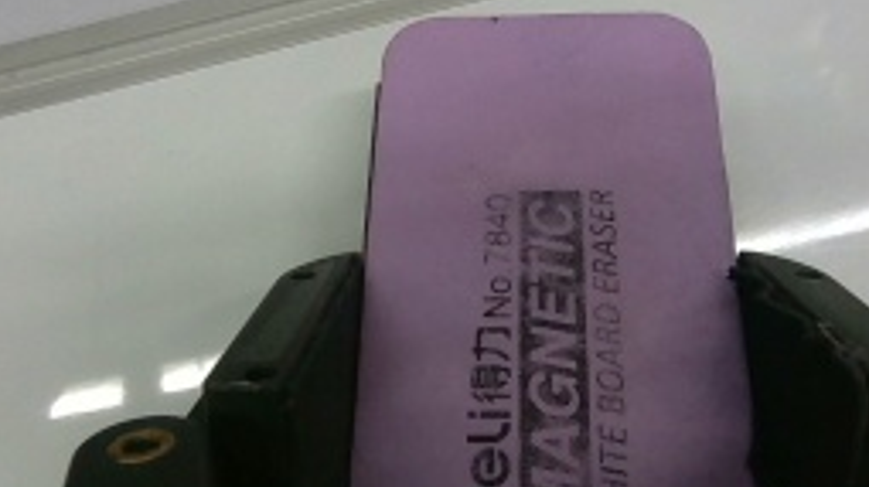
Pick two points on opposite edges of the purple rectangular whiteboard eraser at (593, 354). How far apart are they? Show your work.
Real size ≈ 4.5 cm
Endpoints: (362, 354), (741, 354)
Size in the image = 741 - 362 = 379 px
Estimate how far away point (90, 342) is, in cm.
13.0
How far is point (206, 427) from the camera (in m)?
0.07
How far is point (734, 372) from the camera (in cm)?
8.7
